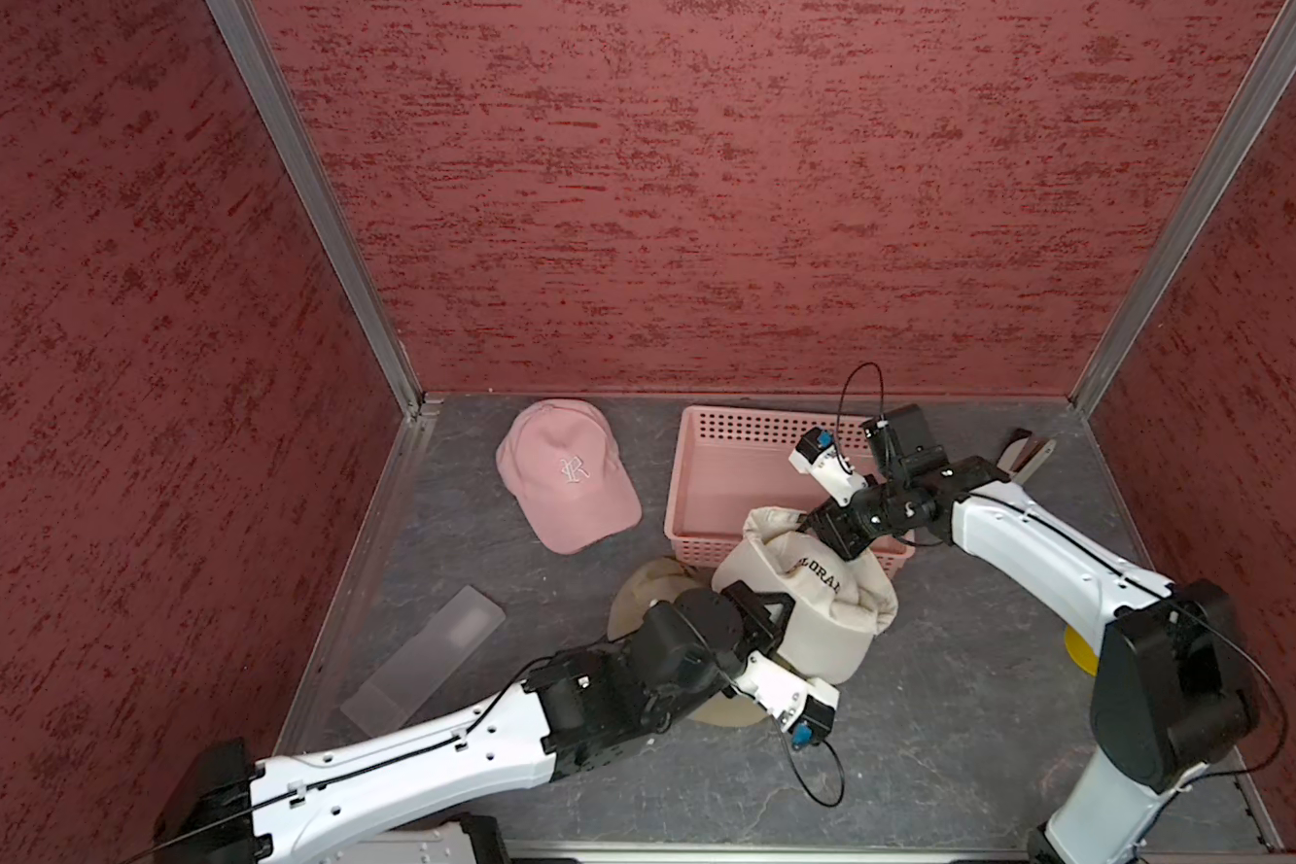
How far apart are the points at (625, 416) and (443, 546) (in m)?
0.36
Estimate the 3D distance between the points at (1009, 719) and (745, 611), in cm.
47.9
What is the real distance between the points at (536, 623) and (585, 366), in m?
0.47
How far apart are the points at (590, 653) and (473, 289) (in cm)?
73.8
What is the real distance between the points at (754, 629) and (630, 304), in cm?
66.5
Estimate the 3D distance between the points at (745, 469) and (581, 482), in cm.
26.7
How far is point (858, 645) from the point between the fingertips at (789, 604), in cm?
10.0
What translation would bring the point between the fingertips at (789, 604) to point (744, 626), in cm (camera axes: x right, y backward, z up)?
-5.0, 9.0, -0.2
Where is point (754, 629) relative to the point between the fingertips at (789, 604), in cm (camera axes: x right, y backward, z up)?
-4.1, 9.9, -0.2
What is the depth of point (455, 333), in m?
1.17
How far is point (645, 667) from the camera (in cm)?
52.7
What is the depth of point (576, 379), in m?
1.24
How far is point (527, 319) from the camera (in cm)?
114.9
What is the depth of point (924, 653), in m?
0.94
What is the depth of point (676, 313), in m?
1.13
